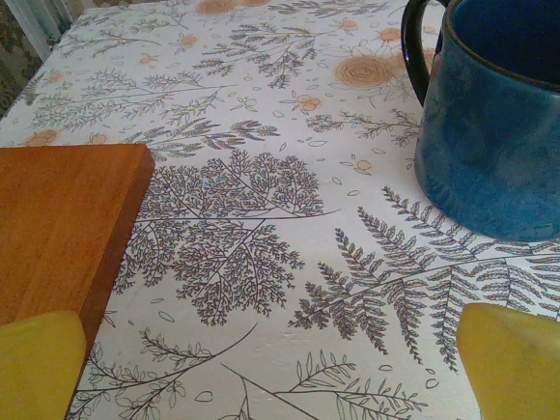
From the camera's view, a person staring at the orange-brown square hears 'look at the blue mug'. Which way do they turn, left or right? right
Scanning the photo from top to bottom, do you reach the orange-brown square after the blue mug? yes
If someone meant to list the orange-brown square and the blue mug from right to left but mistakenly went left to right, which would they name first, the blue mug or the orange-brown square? the orange-brown square
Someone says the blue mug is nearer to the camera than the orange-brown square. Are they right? yes
